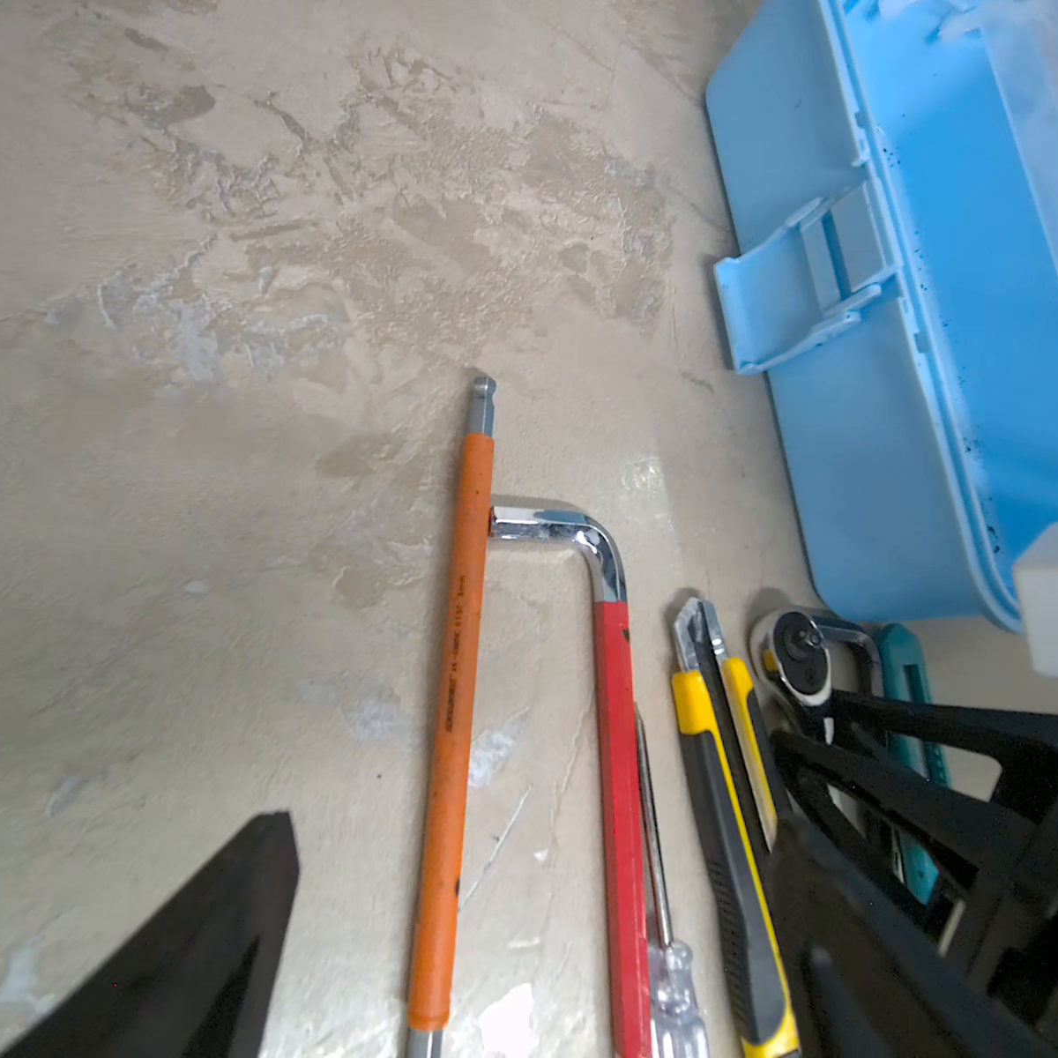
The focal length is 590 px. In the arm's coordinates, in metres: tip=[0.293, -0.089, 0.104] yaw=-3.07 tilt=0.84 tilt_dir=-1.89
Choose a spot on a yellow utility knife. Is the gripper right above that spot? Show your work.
Yellow utility knife: at (758, 989)
Spot straight below the gripper: (401, 785)
Gap right in the picture ~ 0.116 m
Gap up in the picture ~ -0.061 m
Picture right, in the arm's axes = (cos(yaw), sin(yaw)) = (cos(-3.07), sin(-3.07)) = (-0.997, -0.072)
Picture up, in the arm's axes = (-sin(yaw), cos(yaw)) = (0.072, -0.997)
Move = gap right * picture right + gap up * picture up = 0.116 * (-0.997, -0.072) + (-0.061) * (0.072, -0.997) = (-0.120, 0.052) m
New position = tip + move = (0.293, -0.089) + (-0.120, 0.052) = (0.173, -0.037) m
Distance to move = sqrt((-0.120)**2 + 0.052**2) = 0.131 m
Lined up (within 0.02 m)? 0.131 >= 0.02, so no
